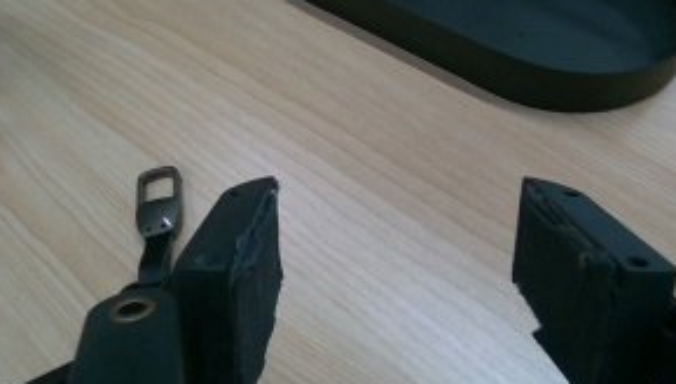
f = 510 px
**how far is pixel (246, 235) from pixel (525, 364) in real life**
My estimate is 16.2 centimetres.

**Which is further into the scene, pixel (12, 195) or pixel (396, 289)?**
It's pixel (12, 195).

**what's the real distance pixel (80, 104) to pixel (396, 289)**
Just about 21.3 centimetres.

